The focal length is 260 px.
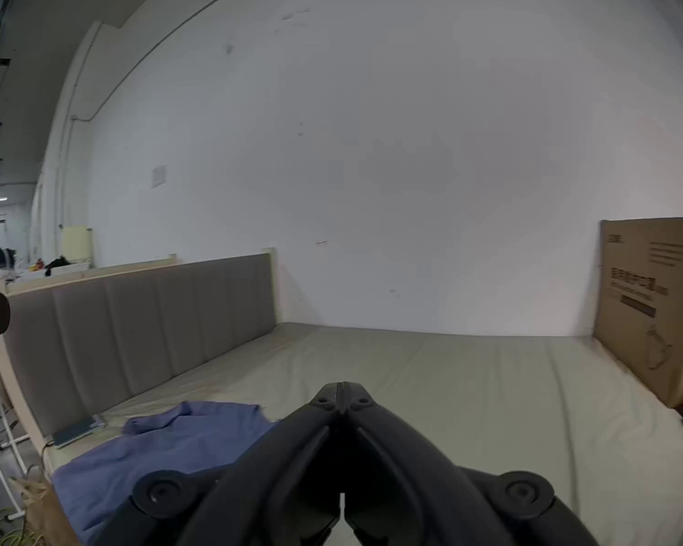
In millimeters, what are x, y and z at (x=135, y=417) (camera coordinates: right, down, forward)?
(-505, 351, 438)

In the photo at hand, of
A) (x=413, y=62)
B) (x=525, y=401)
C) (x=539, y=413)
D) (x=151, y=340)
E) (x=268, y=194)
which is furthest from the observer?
(x=268, y=194)

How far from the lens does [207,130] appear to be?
1348 millimetres

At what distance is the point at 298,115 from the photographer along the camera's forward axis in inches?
44.49

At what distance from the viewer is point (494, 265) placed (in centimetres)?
92.1

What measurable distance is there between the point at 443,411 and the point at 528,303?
2.192 feet

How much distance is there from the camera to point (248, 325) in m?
1.052

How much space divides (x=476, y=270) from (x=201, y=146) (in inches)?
66.31

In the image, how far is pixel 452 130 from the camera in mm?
904

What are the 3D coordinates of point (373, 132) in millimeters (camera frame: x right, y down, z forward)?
(137, -609, 1021)

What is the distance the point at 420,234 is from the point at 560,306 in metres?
0.685

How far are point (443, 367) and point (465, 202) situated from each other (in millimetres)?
629

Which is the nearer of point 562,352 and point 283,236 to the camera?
point 562,352

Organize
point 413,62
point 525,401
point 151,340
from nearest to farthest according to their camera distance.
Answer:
point 525,401, point 151,340, point 413,62

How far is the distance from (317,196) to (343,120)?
37.7 cm

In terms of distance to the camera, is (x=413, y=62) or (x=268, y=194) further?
(x=268, y=194)

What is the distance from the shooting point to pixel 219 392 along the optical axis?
2.054 ft

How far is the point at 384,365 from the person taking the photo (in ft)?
2.547

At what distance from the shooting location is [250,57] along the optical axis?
1179 mm

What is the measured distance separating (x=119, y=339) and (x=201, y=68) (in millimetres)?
1886

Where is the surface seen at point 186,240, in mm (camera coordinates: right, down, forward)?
(-1021, -217, 1515)

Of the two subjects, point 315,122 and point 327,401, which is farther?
point 315,122

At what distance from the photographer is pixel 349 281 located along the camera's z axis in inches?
45.37
